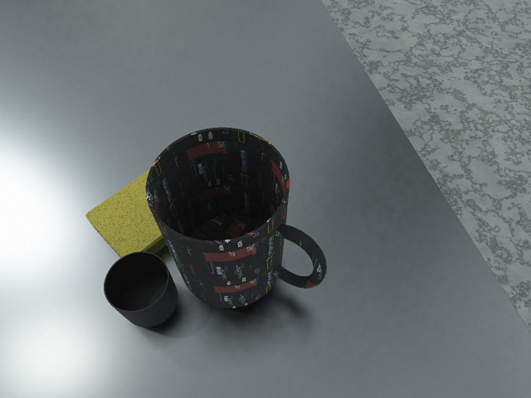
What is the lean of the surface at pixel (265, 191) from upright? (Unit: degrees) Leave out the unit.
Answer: 0
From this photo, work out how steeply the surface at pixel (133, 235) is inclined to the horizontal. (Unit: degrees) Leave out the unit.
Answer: 0
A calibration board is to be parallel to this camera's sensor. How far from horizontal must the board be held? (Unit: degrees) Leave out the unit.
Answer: 33
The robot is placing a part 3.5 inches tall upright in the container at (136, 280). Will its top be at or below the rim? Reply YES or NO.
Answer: NO
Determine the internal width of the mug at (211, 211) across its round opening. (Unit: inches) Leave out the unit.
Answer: 3.7
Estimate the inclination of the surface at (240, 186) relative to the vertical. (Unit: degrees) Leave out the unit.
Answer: 0
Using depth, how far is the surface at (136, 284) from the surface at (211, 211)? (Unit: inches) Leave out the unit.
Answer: 3.8
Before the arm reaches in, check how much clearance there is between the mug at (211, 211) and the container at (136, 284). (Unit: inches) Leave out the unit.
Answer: 0.3
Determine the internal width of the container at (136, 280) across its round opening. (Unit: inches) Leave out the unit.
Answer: 2.0
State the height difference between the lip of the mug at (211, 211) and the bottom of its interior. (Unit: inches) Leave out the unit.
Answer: 4.9
